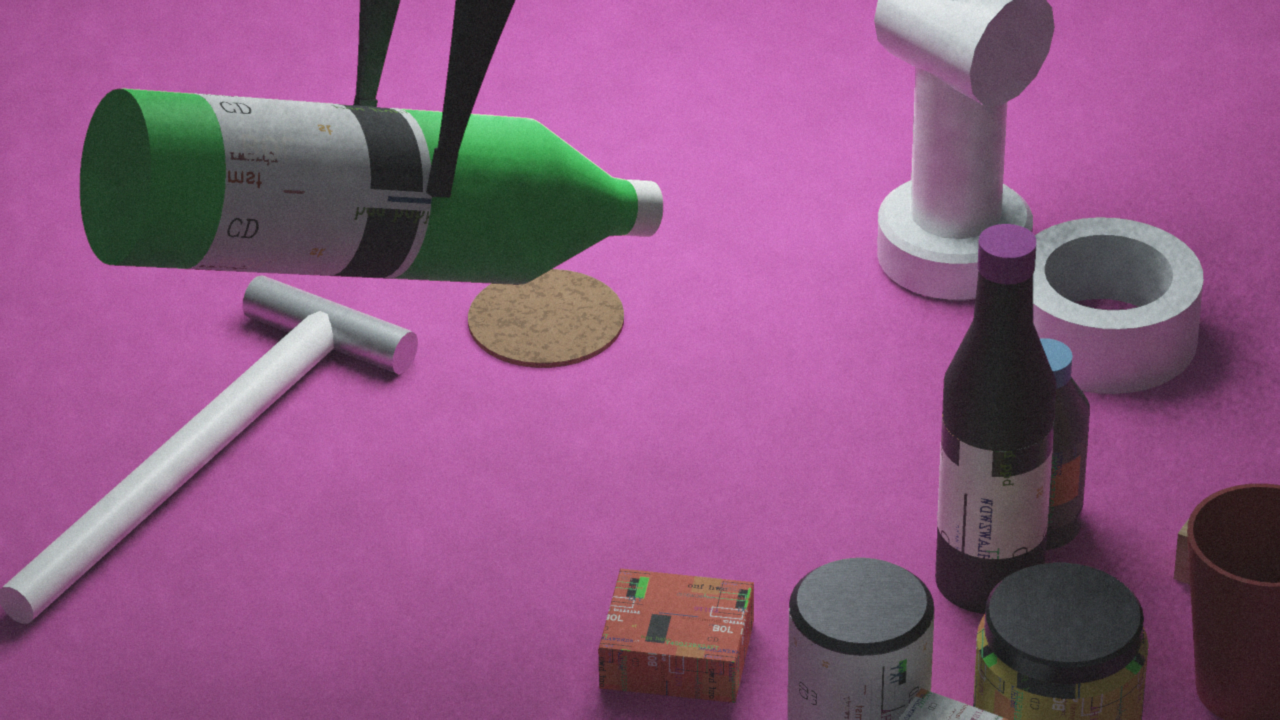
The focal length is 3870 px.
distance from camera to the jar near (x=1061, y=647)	1.95 m
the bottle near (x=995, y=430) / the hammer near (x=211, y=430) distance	0.47 m
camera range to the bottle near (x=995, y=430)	2.05 m
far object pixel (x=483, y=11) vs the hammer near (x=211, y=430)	The hammer near (x=211, y=430)
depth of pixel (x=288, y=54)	2.58 m
